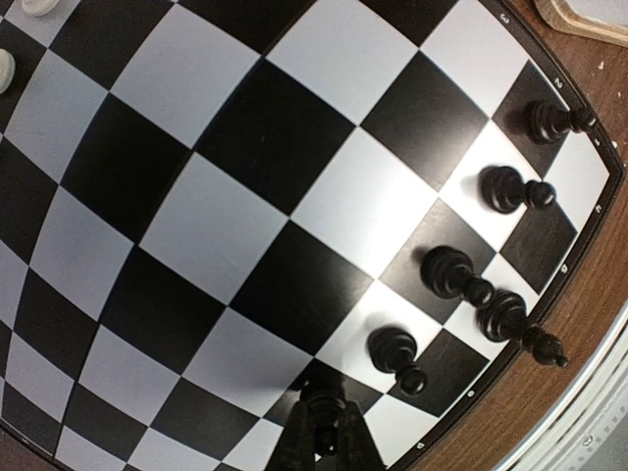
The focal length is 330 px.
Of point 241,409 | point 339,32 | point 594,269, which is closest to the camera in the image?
point 339,32

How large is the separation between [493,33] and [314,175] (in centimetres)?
7.8

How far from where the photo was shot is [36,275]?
81mm

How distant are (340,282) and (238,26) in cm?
7.9

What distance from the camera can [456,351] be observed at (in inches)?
4.28

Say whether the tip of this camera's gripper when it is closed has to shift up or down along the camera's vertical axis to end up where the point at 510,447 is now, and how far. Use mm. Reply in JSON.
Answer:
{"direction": "down", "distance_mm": 75}

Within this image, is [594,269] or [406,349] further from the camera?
[594,269]

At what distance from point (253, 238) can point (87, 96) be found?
66 millimetres

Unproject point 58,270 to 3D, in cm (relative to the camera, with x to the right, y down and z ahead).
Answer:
(-8.4, 0.8, 8.2)

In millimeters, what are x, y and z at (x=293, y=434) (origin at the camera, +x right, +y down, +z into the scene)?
(-7, 47, 73)

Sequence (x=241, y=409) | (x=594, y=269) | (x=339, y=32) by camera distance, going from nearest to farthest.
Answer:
1. (x=339, y=32)
2. (x=241, y=409)
3. (x=594, y=269)

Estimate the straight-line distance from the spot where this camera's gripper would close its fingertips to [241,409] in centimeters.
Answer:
3.1

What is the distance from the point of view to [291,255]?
9.2 cm

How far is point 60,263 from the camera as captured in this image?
82 millimetres

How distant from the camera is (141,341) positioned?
9.1 cm

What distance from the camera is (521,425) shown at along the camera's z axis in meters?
0.15

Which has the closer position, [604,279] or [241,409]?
[241,409]

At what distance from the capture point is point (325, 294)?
0.315ft

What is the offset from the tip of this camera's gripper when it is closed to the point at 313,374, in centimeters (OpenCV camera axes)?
(-0.4, -1.1, 0.9)

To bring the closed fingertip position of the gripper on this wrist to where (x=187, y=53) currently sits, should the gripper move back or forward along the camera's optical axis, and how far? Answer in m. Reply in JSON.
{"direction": "back", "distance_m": 0.018}

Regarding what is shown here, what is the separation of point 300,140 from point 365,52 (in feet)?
0.10

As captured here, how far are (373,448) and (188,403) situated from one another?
6.7 centimetres

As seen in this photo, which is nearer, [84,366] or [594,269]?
[84,366]

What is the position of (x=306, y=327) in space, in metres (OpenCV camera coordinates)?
(-0.005, 0.025, 0.097)

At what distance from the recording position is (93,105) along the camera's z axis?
0.241 feet

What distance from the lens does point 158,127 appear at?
0.08 m

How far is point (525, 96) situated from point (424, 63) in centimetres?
4.0
